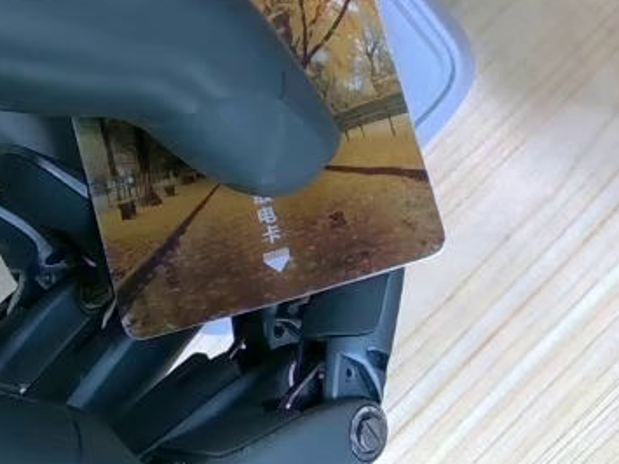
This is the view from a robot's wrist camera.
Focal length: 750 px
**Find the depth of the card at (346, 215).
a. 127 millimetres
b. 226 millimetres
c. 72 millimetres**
a

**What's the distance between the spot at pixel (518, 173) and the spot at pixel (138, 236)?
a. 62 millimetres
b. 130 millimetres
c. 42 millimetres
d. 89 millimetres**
b

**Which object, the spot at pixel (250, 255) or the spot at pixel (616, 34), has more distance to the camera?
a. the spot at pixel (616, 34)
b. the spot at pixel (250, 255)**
a

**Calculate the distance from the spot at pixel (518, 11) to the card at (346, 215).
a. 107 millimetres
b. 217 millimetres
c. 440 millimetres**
a

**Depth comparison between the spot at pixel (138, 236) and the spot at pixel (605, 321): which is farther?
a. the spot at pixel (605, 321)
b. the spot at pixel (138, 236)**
a

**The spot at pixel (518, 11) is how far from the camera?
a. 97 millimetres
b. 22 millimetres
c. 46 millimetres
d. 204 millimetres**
d

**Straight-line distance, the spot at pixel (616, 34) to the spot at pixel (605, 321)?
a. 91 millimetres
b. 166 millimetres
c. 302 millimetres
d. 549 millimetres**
a

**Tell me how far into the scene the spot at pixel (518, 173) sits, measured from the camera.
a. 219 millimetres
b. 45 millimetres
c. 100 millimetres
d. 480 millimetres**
a

